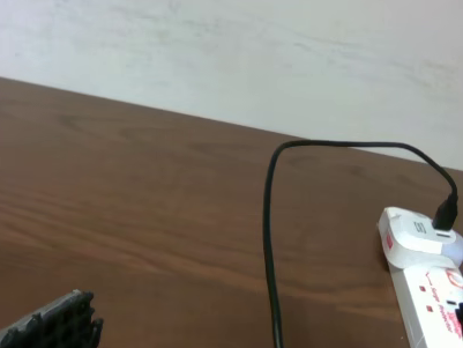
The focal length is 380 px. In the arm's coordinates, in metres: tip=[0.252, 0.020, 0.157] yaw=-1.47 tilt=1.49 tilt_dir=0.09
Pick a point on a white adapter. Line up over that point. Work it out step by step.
White adapter: pixel (424, 249)
Going straight down, the gripper lands: below the picture
Error right in the picture ≈ 0.155 m
Error up in the picture ≈ 0.198 m
Picture right, in the arm's axes = (cos(yaw), sin(yaw)) = (cos(-1.47), sin(-1.47)) = (0.101, -0.995)
Picture up, in the arm's axes = (-sin(yaw), cos(yaw)) = (0.995, 0.101)
Move = error right × picture right + error up × picture up = 0.155 × (0.101, -0.995) + 0.198 × (0.995, 0.101) = (0.213, -0.134) m
New position = tip + move = (0.252, 0.020) + (0.213, -0.134) = (0.465, -0.114) m
Distance to move = √(0.213² + (-0.134)²) = 0.252 m
Lined up to begin with (within 0.02 m)? 0.252 ≥ 0.02, so no
